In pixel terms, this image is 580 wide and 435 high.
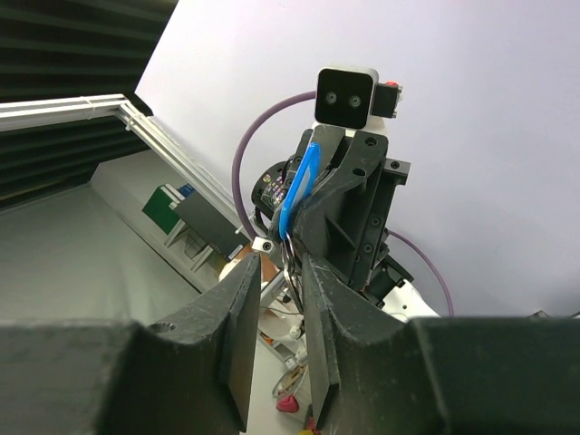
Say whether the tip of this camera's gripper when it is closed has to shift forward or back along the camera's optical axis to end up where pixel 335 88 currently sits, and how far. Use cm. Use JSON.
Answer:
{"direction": "forward", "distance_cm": 11.0}

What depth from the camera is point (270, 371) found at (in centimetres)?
298.4

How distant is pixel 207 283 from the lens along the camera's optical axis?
3449mm

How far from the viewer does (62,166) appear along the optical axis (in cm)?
321.1

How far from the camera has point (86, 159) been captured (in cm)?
340.5

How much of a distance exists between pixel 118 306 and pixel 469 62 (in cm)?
305.5

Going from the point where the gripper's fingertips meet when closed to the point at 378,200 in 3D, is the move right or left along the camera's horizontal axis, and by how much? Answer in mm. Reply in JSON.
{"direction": "right", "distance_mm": 65}

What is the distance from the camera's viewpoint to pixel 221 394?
0.200ft

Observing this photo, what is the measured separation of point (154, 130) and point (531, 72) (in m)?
0.70

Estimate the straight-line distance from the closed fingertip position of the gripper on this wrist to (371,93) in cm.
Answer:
16.1

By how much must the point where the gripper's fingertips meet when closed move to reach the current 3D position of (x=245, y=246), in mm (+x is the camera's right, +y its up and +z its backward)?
(-111, -60, -798)

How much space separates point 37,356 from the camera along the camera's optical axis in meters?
0.03

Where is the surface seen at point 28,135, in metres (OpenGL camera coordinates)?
(-1.977, 0.615, -2.686)

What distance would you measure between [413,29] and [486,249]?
1.331 feet

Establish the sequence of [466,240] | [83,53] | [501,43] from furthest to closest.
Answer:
1. [83,53]
2. [466,240]
3. [501,43]

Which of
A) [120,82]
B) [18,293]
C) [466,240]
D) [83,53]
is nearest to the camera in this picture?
[466,240]

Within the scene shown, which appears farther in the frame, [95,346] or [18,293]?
[18,293]

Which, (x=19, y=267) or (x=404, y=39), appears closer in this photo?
(x=404, y=39)

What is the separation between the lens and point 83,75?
252.0cm

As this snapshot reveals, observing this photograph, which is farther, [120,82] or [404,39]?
[120,82]

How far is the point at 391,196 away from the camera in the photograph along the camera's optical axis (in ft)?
0.81

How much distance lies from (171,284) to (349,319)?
11.494 feet

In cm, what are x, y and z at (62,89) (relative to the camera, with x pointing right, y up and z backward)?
(-157.0, 88.6, -246.0)

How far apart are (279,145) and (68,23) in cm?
213.2

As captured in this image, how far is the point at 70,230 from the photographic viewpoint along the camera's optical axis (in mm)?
3161

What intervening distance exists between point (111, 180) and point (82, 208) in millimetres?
388

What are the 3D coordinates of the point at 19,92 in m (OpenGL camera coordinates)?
(-1.670, 0.767, -2.192)
